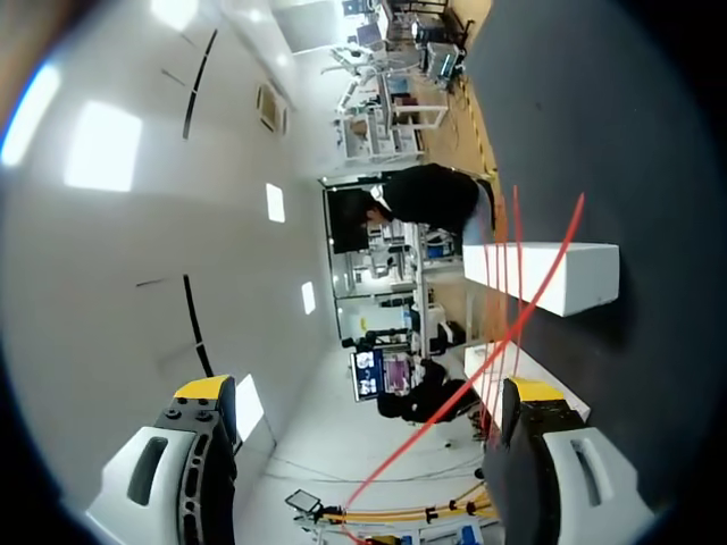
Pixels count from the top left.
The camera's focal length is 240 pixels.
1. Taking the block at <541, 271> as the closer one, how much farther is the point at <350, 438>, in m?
2.45 m
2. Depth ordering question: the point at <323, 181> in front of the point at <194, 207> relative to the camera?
no
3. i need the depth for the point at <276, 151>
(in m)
3.54 m
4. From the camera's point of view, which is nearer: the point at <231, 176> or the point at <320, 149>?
the point at <231, 176>
